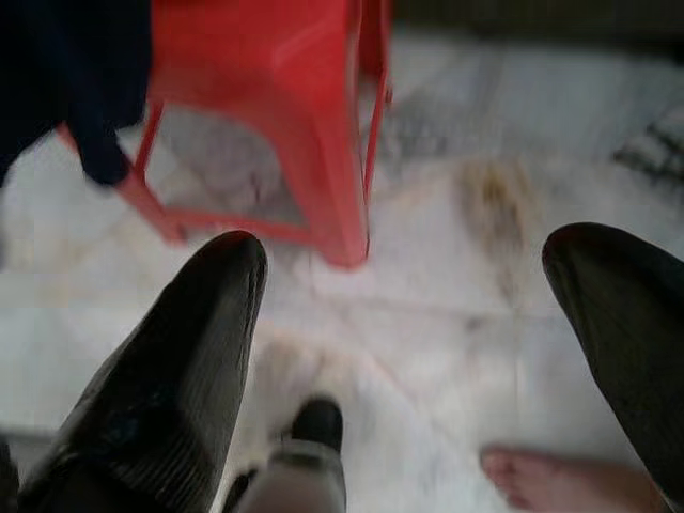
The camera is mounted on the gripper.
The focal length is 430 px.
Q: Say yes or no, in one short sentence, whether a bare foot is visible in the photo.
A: Yes, a bare foot is visible at the lower right.
Q: in the picture how much farther away the point at (545,369) is than the stool near (321,128)
Measure in inches. Number only.
A: 13.0
Q: Quick one: depth of the point at (392,72) in inches? Number only.
A: 30.5
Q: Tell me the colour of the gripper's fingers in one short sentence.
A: The gripper's fingers are black.
Q: Tell me how far into the scene the point at (310,229) sits, measured from the camera. Measure in inches. Number only.
A: 21.8
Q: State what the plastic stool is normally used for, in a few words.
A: Sitting on.
Q: Looking at this photo, what's the depth of the point at (553,274) in inches? Number only.
A: 3.9
